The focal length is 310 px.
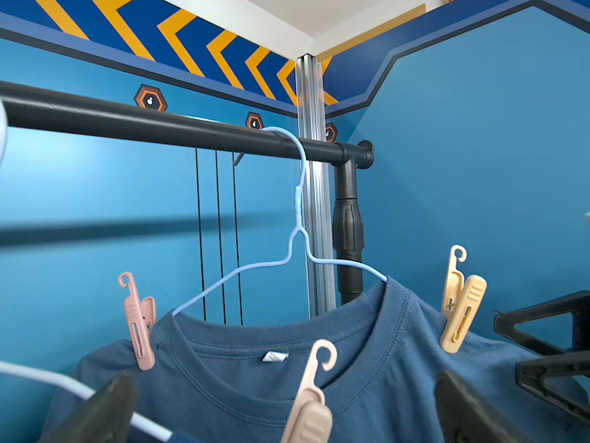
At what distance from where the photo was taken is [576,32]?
0.412 metres

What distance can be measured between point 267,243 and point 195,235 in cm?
15.6

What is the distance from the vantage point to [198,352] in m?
0.263

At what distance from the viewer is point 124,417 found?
0.087 metres

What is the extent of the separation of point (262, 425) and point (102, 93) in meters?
0.394

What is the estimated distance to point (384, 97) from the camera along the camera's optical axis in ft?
1.920

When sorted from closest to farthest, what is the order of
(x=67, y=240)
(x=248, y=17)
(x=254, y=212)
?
(x=67, y=240), (x=254, y=212), (x=248, y=17)

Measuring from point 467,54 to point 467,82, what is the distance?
0.132 ft

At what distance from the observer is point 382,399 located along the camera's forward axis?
249 mm

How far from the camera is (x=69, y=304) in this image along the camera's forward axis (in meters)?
0.355

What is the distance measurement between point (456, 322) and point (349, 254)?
0.378 feet

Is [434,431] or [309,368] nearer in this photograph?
[309,368]

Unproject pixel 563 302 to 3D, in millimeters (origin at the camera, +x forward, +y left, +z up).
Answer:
(278, -230, -64)

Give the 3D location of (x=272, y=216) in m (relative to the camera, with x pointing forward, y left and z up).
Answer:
(0.612, 0.045, 0.010)

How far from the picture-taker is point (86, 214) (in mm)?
369

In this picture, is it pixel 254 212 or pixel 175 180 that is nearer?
pixel 175 180

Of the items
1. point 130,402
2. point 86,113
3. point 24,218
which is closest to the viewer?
point 130,402

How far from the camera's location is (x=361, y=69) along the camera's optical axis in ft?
2.009

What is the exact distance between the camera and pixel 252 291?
56.6 centimetres

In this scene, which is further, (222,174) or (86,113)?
(222,174)

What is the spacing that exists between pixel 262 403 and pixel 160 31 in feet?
1.543

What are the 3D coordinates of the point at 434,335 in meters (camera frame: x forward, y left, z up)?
(0.244, -0.105, -0.080)

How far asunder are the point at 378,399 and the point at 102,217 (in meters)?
0.357
